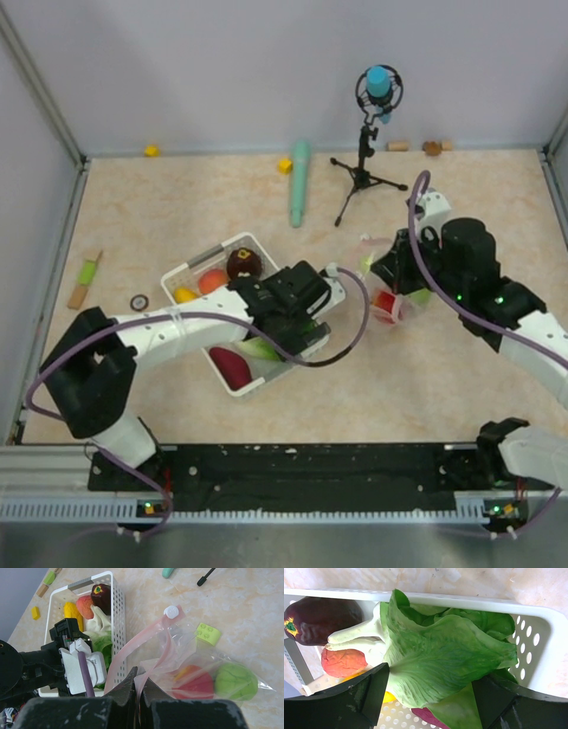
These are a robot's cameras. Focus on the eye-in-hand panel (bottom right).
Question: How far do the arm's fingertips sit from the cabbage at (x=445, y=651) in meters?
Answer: 0.055

